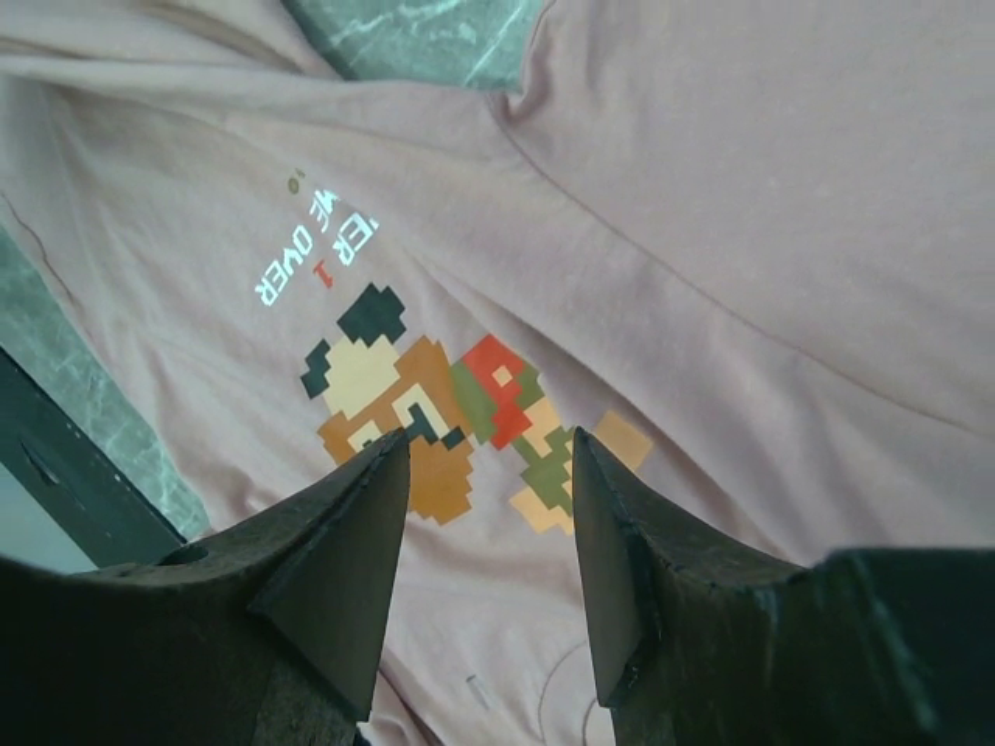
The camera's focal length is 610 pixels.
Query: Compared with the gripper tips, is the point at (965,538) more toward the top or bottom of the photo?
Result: bottom
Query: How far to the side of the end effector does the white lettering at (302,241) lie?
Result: left 9.7 cm
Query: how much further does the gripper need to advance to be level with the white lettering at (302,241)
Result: 15.7 cm
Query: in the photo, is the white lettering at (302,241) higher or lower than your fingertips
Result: higher
